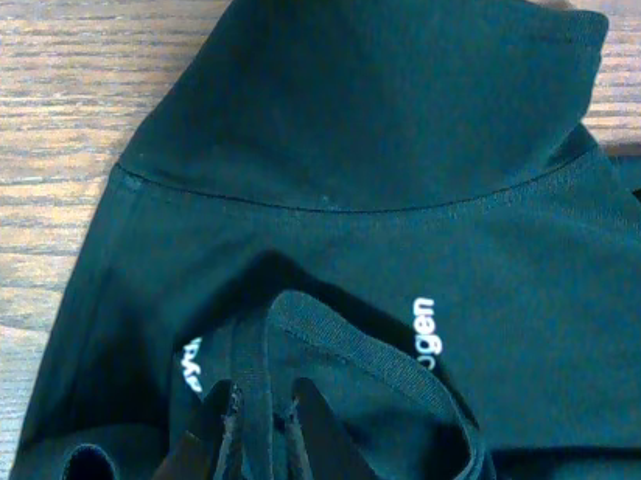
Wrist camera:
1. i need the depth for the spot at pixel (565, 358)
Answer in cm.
24.2 cm.
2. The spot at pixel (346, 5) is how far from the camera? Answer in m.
0.220 m.
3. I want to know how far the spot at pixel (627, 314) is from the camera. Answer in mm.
245 mm.
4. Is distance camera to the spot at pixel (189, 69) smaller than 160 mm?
Nope.
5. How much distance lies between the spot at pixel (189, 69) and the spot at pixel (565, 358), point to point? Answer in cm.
21.0 cm.
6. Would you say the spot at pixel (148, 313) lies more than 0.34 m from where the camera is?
Nope.
